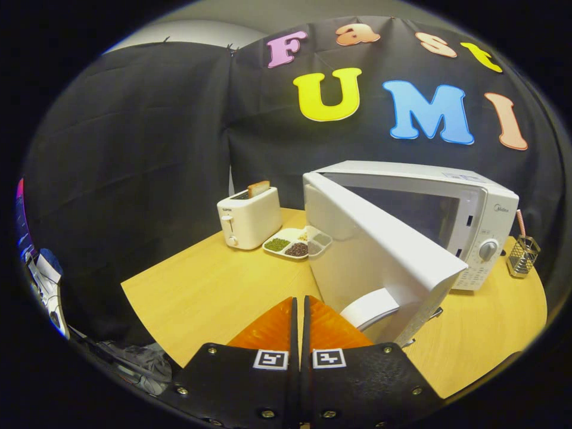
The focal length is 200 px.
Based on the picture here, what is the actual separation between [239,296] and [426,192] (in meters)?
0.43

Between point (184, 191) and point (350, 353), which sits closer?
point (350, 353)

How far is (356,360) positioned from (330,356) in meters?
0.01

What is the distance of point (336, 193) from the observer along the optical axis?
9.06 inches

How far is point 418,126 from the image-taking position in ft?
1.72

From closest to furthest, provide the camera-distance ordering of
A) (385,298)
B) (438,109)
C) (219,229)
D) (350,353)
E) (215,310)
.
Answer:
(350,353) → (385,298) → (215,310) → (438,109) → (219,229)

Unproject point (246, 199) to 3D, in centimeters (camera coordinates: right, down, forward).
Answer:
(-11.6, -5.1, 56.0)

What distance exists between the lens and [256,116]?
0.85 metres

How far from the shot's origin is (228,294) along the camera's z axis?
0.39 metres

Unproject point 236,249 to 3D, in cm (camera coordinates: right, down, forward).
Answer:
(-15.4, 12.5, 58.5)

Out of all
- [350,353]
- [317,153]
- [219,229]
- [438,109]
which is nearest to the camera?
[350,353]

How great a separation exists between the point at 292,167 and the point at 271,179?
136 mm

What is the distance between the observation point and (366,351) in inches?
2.35

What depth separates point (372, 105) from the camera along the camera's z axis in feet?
1.93

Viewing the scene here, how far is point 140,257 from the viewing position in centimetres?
69.5

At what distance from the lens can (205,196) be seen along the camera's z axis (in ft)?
3.10

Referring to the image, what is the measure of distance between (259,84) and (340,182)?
0.86m

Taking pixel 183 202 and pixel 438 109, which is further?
pixel 183 202

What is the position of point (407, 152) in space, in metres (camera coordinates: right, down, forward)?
(0.444, -0.273, 0.589)

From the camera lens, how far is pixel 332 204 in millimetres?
217

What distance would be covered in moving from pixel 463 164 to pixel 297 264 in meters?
0.71

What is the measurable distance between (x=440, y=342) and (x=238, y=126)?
1.19m

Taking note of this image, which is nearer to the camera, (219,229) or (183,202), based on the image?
(183,202)
